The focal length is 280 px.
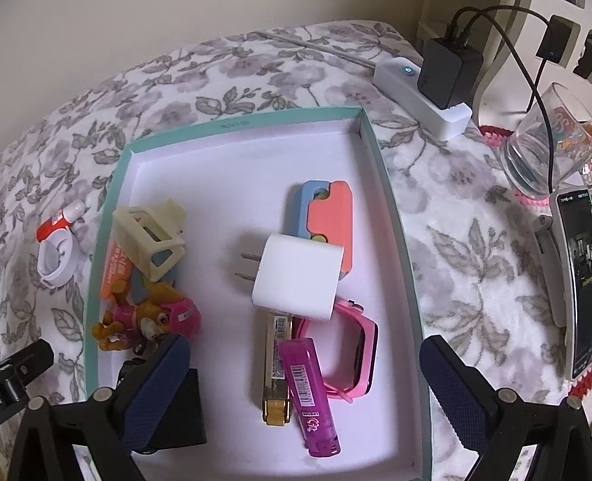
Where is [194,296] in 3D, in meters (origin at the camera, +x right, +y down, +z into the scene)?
(-0.073, 0.040, 0.189)

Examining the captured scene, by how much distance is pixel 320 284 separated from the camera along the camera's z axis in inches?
5.39

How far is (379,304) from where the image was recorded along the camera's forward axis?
177mm

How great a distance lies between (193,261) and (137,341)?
74 mm

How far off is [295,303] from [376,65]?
0.911ft

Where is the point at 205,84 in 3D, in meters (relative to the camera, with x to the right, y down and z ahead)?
(-0.116, -0.201, 0.302)

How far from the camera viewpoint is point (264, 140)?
0.801 feet

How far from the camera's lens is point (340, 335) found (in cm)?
17.1

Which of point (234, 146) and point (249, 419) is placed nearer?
point (249, 419)

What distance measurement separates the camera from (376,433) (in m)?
0.141

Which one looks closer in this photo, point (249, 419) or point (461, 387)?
point (461, 387)

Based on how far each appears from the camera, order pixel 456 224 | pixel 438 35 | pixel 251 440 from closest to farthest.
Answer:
pixel 251 440
pixel 456 224
pixel 438 35

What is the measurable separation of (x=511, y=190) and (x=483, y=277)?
0.366 ft

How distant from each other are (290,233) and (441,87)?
19.3 centimetres

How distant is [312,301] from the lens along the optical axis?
134 mm

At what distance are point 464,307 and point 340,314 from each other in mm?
95

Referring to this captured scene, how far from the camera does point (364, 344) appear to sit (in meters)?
0.149

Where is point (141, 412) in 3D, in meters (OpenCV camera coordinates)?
(-0.047, 0.051, 0.062)

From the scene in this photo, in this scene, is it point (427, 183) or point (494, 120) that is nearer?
point (427, 183)

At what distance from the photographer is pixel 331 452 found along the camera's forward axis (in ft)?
0.423

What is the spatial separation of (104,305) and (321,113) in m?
0.243

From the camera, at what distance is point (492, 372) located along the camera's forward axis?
14.9 cm

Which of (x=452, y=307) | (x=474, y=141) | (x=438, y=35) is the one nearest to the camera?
(x=452, y=307)
